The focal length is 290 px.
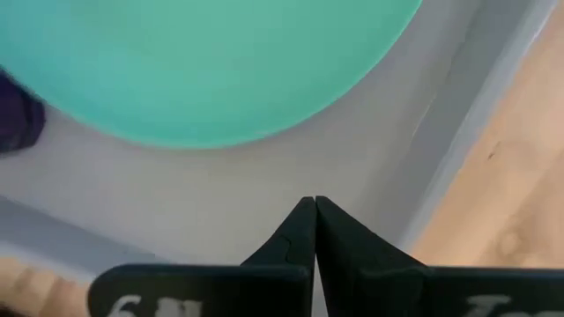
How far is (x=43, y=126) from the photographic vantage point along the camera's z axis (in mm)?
173

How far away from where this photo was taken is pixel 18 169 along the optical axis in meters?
0.179

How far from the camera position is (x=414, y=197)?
17.6 centimetres

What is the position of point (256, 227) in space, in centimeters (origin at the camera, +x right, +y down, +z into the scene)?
(-1.8, 4.3, 18.3)

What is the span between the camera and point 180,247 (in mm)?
189

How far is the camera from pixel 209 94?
6.44 inches

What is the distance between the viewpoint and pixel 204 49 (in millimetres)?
158

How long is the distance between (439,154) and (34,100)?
243mm

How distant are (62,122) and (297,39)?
0.493 feet

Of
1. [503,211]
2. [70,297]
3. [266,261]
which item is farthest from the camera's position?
[70,297]

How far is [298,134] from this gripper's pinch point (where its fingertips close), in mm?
70

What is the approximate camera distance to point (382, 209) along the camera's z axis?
178 millimetres

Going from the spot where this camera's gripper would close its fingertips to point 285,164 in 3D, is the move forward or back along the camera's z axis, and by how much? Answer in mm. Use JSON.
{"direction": "forward", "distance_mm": 64}

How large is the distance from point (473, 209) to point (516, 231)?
0.110 ft

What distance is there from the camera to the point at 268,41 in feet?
0.513

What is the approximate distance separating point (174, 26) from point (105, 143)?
83 millimetres

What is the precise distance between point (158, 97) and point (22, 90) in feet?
0.259

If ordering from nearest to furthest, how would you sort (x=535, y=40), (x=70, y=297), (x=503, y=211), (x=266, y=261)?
(x=266, y=261), (x=535, y=40), (x=503, y=211), (x=70, y=297)

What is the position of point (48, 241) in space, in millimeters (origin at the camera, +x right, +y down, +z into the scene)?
(-159, 54, 190)

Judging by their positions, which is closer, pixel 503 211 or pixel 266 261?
pixel 266 261

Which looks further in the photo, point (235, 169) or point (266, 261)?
point (235, 169)

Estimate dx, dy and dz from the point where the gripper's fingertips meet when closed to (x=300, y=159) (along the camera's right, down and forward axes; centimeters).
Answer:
(-0.1, -2.0, 6.3)

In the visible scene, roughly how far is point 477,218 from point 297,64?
14.9 cm

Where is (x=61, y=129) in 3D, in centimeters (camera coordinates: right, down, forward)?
(-13.7, -2.0, 17.3)

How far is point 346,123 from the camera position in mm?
169

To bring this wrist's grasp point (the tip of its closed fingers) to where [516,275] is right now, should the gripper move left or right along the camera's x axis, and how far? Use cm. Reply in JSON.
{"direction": "right", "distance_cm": 1.8}

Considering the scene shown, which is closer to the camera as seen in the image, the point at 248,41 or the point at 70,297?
the point at 248,41
